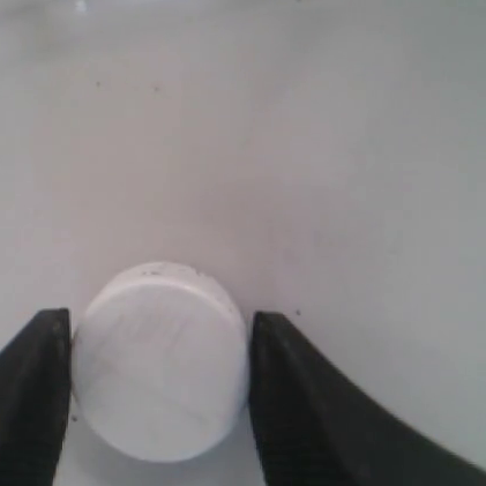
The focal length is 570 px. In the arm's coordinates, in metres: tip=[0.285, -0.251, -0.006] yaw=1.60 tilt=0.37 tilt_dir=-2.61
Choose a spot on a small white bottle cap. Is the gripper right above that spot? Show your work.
Small white bottle cap: at (161, 373)
Where the gripper would land: (168, 354)
Offset right in the image: about 0.001 m
Offset up in the image: about 0.001 m
Image right, in the arm's axes = (cos(yaw), sin(yaw)) = (cos(1.60), sin(1.60)) = (-0.029, 1.000)
Image up, in the arm's axes = (-sin(yaw), cos(yaw)) = (-1.000, -0.029)
Move = offset right * image right + offset up * image up = 0.001 * (-0.029, 1.000) + 0.001 * (-1.000, -0.029) = (-0.001, 0.001) m
New position = tip + move = (0.285, -0.251) + (-0.001, 0.001) = (0.284, -0.250) m
Length of the move = sqrt((-0.001)^2 + 0.001^2) = 0.001 m
Lined up (within 0.02 m)? 0.001 < 0.02, so yes
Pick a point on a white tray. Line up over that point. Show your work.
White tray: at (313, 125)
Where the gripper would land: (168, 354)
Offset right in the image: about 0.030 m
Offset up in the image: about 0.049 m
Image right, in the arm's axes = (cos(yaw), sin(yaw)) = (cos(1.60), sin(1.60)) = (-0.029, 1.000)
Image up, in the arm's axes = (-sin(yaw), cos(yaw)) = (-1.000, -0.029)
Move = offset right * image right + offset up * image up = 0.030 * (-0.029, 1.000) + 0.049 * (-1.000, -0.029) = (-0.050, 0.029) m
New position = tip + move = (0.285, -0.251) + (-0.050, 0.029) = (0.235, -0.222) m
Length of the move = sqrt((-0.050)^2 + 0.029^2) = 0.058 m
Already lined up (within 0.02 m)? 0.058 >= 0.02, so no
